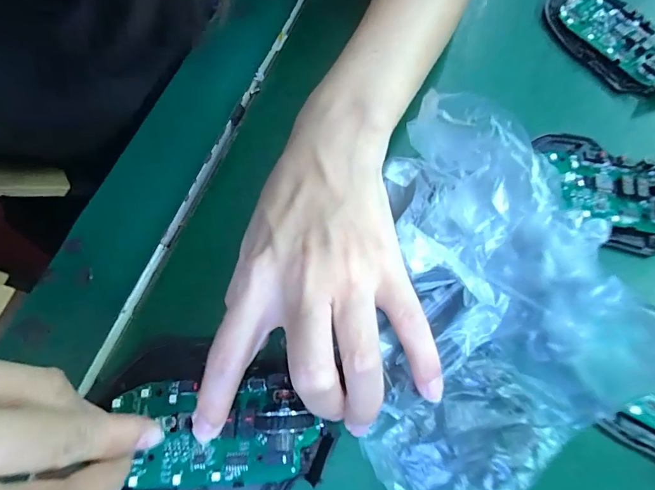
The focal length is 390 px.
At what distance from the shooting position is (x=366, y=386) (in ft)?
0.493

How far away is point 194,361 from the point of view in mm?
198

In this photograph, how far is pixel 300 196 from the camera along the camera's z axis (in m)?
0.173

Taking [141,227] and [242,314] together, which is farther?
[141,227]

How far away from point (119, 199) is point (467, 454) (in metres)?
0.229

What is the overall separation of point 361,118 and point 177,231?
0.126m

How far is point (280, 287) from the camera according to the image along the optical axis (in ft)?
0.530

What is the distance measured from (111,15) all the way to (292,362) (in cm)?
25.2

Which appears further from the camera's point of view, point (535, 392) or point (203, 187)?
point (203, 187)

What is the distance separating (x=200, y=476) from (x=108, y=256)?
0.125m

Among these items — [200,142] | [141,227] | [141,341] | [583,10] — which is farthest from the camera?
[583,10]

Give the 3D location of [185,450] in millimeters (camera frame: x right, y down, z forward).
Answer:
(-65, 95, 181)

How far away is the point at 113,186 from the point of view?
236mm

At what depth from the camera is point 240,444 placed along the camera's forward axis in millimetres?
182

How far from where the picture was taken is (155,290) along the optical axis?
0.713 ft

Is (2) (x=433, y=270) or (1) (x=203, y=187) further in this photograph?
(1) (x=203, y=187)

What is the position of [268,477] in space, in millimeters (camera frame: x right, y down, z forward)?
(-27, 107, 179)

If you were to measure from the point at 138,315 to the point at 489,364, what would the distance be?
18.0 cm

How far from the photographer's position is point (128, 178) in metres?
0.238

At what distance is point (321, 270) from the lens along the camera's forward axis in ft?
0.516

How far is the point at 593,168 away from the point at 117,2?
0.316 m

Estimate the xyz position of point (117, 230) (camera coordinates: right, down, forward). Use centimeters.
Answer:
(-11.8, -0.8, 22.5)

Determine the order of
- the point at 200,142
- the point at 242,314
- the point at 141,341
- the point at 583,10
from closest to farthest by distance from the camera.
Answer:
the point at 242,314
the point at 141,341
the point at 200,142
the point at 583,10
